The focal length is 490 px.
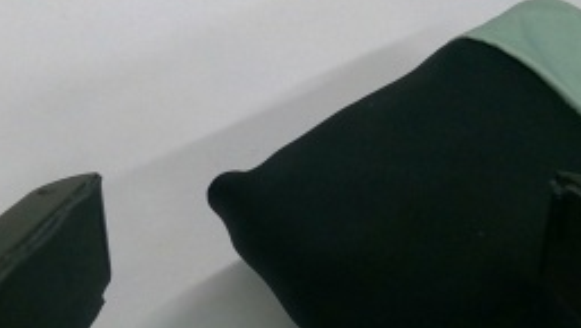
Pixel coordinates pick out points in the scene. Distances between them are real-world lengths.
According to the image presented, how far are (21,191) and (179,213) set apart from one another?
0.054m

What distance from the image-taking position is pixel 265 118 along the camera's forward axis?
0.674 ft

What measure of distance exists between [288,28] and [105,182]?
0.118 m

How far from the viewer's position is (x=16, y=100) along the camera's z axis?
7.18 inches

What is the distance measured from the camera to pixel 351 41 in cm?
24.4

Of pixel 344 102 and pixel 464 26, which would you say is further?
pixel 464 26

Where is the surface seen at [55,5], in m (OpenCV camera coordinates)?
(-0.105, -0.071, 0.214)

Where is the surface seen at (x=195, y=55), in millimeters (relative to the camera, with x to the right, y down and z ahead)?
(-42, -48, 216)

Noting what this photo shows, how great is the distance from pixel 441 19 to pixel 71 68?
0.634ft

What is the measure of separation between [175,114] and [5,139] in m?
0.062

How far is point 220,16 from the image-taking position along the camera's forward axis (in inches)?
9.19

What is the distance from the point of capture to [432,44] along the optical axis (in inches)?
10.15

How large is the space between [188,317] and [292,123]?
0.299ft

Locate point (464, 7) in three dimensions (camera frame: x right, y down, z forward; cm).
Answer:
(9.9, -8.9, 28.3)

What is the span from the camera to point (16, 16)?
205mm

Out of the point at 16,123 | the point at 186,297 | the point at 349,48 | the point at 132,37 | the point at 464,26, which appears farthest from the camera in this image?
the point at 464,26

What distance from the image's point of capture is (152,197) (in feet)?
0.570

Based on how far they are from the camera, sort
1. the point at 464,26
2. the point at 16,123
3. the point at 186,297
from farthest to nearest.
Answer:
the point at 464,26, the point at 16,123, the point at 186,297

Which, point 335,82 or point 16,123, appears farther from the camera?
point 335,82

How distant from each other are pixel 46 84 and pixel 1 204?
5.4 cm

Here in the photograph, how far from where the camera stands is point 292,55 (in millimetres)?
230

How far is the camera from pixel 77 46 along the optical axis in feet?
0.669

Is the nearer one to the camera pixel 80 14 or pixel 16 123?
pixel 16 123
